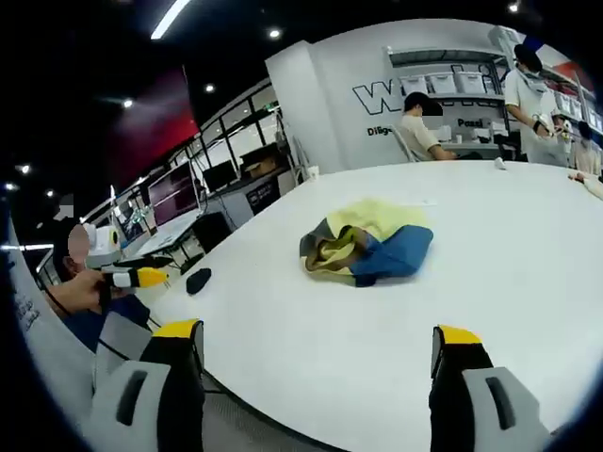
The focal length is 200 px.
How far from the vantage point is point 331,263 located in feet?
1.154

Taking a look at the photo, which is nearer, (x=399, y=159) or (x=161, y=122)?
(x=161, y=122)

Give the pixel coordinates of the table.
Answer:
(509, 273)

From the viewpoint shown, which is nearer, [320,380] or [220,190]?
[320,380]

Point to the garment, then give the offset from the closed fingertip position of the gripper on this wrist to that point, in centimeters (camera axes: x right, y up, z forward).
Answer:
(367, 247), offset (8.3, 3.5, 19.9)

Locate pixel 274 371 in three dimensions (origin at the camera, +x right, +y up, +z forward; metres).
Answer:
(-0.051, -0.188, 0.224)

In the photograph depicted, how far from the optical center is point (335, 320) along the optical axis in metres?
0.279

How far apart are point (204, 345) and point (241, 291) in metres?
0.153

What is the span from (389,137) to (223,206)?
8.120 ft

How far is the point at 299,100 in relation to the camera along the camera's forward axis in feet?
7.721

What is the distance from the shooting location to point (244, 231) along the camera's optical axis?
0.764 meters

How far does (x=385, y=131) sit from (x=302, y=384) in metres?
2.879

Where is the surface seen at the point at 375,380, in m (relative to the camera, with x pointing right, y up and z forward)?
(0.073, -0.168, 0.176)

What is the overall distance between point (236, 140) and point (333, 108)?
2.563 metres

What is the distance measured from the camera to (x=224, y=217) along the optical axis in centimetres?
259.4

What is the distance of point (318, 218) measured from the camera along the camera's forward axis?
63.8 centimetres

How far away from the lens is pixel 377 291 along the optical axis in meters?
0.303

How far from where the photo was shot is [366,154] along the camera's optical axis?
2616 mm

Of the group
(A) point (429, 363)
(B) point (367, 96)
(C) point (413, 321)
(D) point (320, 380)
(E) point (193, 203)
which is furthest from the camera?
(B) point (367, 96)
